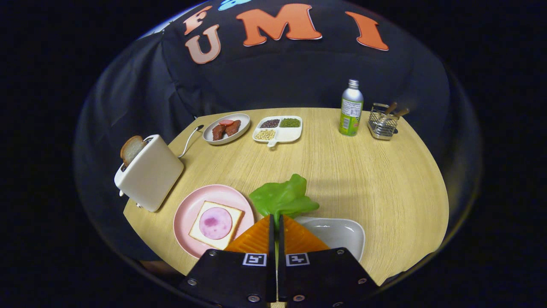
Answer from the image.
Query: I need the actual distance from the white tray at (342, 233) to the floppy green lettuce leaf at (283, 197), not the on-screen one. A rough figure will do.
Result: 138mm
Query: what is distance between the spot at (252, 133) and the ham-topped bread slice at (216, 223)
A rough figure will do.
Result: 359mm
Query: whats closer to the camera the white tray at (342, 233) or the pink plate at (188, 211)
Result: The white tray
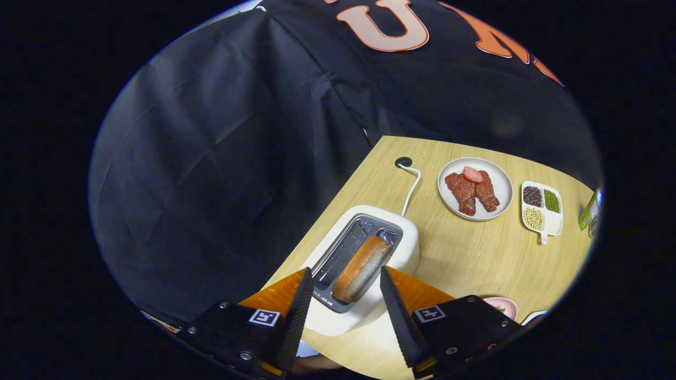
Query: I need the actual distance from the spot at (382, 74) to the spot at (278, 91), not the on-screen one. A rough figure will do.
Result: 473mm
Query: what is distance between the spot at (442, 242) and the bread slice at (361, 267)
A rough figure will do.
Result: 251mm
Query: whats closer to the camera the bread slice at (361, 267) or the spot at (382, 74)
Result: The bread slice at (361, 267)
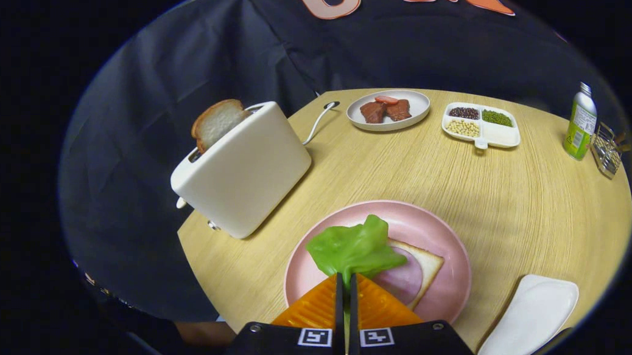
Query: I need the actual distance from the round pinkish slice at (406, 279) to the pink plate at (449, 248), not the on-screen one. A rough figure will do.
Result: 57mm
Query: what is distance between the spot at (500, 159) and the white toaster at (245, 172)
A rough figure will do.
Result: 394mm
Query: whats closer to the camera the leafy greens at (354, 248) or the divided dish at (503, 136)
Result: The leafy greens
